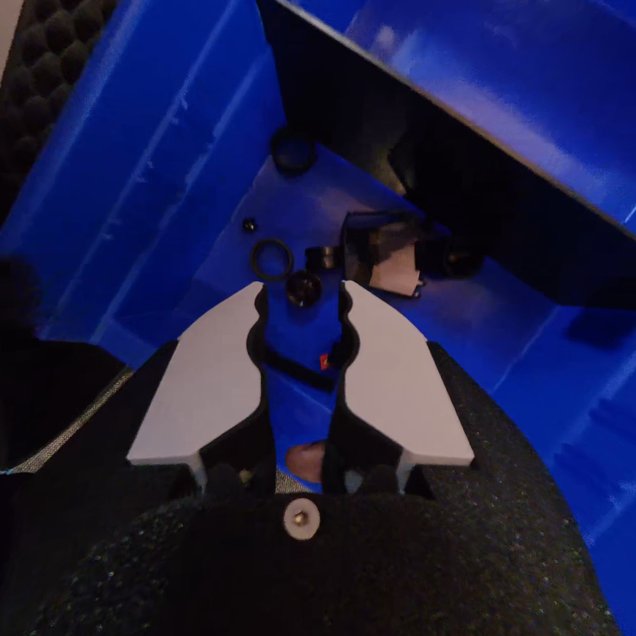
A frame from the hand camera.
farther of the blue bin at x=163, y=145 and the black wheel at x=304, y=288:
the black wheel
point x=231, y=136 camera depth:
5.2 inches
point x=469, y=324 vs point x=355, y=451 closest:
point x=355, y=451
nearer the camera, the thin black bar at x=298, y=370 or the black divider at x=457, y=130:
the black divider
point x=358, y=492 distance from viewpoint:
2.3 inches
distance from the black wheel at x=304, y=288 to the thin black bar at x=298, y=370:
1.9 inches
